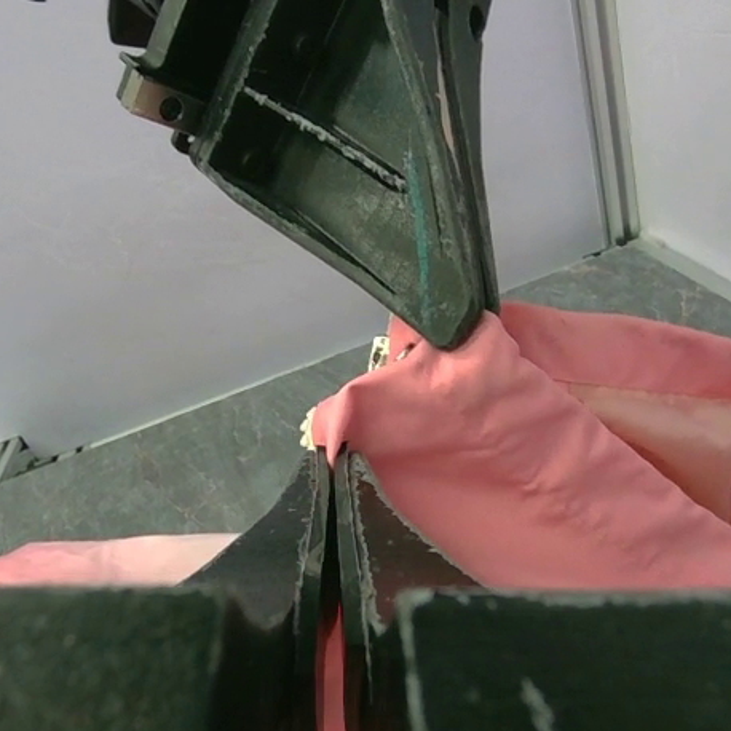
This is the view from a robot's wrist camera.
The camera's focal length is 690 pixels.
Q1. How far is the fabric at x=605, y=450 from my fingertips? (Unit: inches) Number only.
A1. 2.3

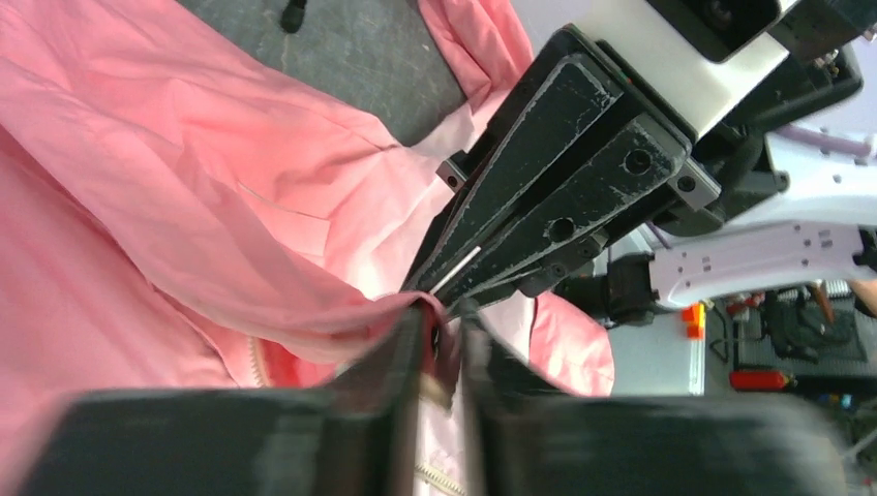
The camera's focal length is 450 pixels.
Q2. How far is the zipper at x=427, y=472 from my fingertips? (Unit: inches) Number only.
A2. 12.5

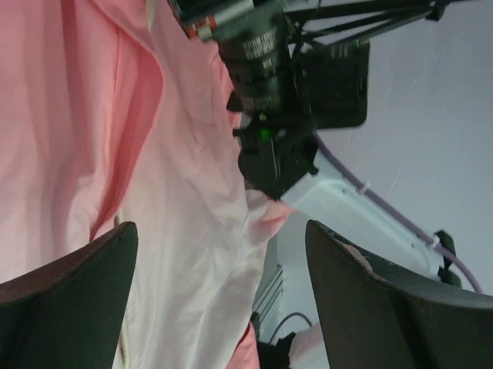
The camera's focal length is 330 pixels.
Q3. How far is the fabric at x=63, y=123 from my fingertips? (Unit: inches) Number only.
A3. 6.3

